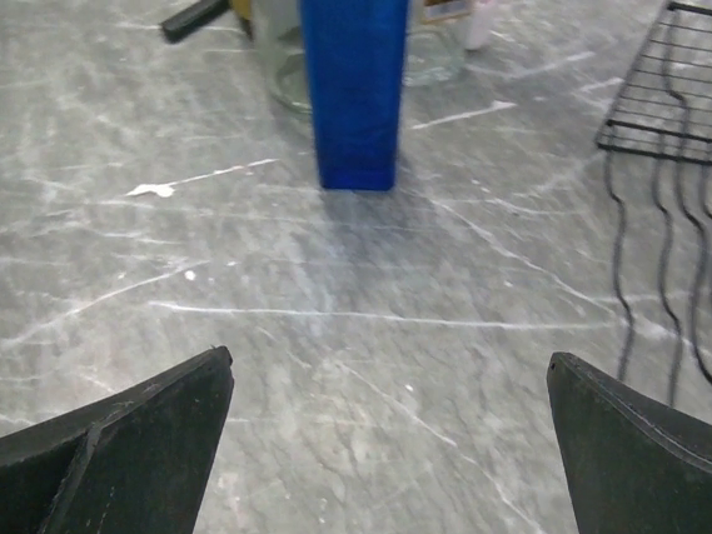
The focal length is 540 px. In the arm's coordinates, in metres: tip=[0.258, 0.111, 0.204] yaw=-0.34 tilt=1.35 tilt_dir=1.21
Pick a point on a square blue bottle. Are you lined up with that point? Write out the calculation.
Square blue bottle: at (352, 28)
Where the gripper would land if lowered straight down: (374, 481)
Offset right in the picture: about -0.022 m
Offset up in the picture: about 0.220 m
Picture right, in the arm's axes = (cos(yaw), sin(yaw)) = (cos(-0.34), sin(-0.34)) = (0.943, -0.333)
Picture up, in the arm's axes = (-sin(yaw), cos(yaw)) = (0.333, 0.943)
Move = offset right * picture right + offset up * picture up = -0.022 * (0.943, -0.333) + 0.220 * (0.333, 0.943) = (0.053, 0.215) m
Target = tip + move = (0.258, 0.111) + (0.053, 0.215) = (0.311, 0.326) m
Distance to move = sqrt(0.053^2 + 0.215^2) = 0.221 m
Lined up (within 0.02 m)? 0.221 >= 0.02, so no
